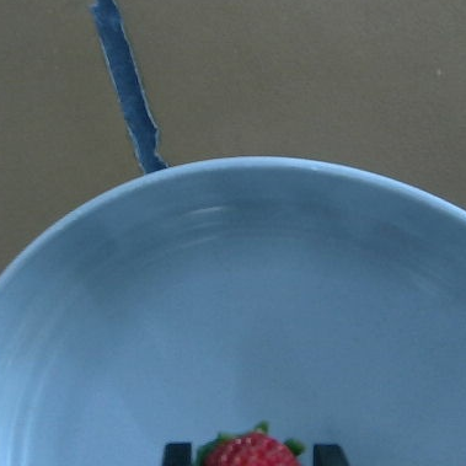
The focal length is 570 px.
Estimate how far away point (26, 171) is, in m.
0.20
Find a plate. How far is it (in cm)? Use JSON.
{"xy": [323, 300], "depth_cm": 16.2}
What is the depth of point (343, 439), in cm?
15.9
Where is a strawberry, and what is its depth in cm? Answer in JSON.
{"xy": [253, 448], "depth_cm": 14.8}
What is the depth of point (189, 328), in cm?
17.3
